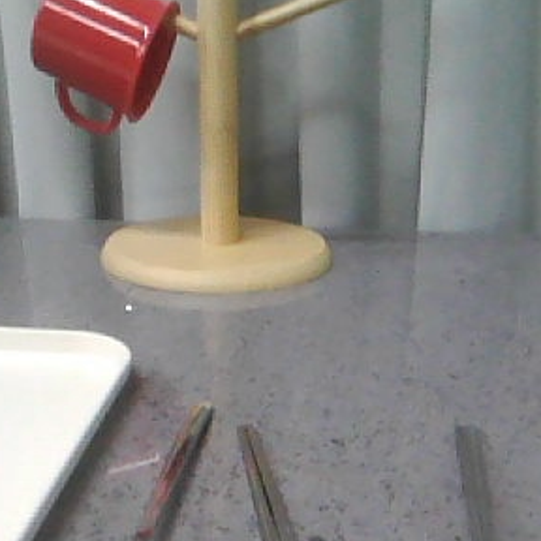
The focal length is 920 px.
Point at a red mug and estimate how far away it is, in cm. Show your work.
Location: (102, 34)
Opposite edges: (35, 27), (160, 78)
Size in pixels = sqrt((160 - 35)^2 + (78 - 27)^2) = 135 px
Actual size: about 7.6 cm
Distance = focal length * actual size / size in pixels = 920 * 7.6 / 135 = 51.8 cm
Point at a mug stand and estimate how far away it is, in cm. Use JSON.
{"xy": [218, 250], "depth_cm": 58.9}
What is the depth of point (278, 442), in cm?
36.9
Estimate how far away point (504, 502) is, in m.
0.329
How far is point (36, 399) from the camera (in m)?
0.396
